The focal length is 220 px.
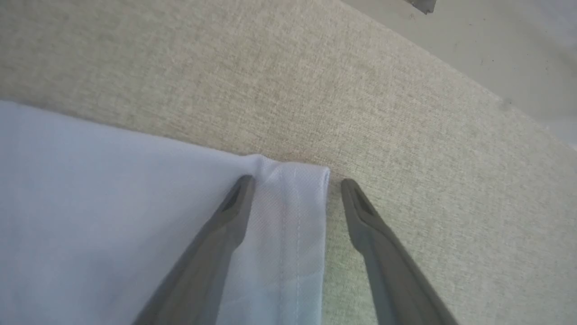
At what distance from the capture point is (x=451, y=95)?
0.113 m

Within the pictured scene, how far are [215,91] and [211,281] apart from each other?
0.244ft

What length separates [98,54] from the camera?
0.293ft

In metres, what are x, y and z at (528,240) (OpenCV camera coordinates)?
(0.133, 0.043, 0.118)

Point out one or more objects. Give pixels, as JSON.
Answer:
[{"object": "sleeve hems", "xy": [295, 234]}]

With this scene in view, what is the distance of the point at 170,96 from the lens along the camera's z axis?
94mm

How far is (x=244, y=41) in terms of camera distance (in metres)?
0.098

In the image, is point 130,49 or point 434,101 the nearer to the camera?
point 130,49

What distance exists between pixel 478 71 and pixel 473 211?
0.076m

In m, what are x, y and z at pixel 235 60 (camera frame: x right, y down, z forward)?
(-0.024, -0.045, 0.098)

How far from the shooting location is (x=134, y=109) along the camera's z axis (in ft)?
0.314

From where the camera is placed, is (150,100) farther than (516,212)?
No

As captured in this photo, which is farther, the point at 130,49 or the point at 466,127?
the point at 466,127

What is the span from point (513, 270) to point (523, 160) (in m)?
0.061

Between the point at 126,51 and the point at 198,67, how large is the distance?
0.030 metres

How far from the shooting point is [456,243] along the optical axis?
0.112 metres

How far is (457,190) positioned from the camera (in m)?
0.112

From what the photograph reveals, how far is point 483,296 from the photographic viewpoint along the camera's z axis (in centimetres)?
11.5
